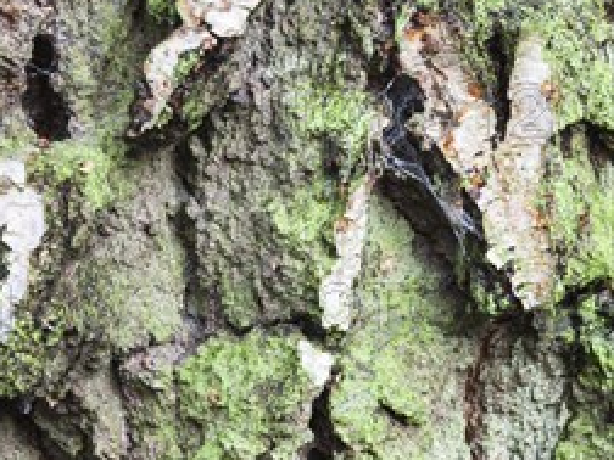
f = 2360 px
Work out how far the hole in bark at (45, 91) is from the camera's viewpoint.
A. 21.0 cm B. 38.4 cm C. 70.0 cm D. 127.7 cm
C.
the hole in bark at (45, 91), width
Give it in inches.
0.4 in
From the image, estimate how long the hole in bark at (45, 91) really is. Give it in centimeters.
3.1 cm
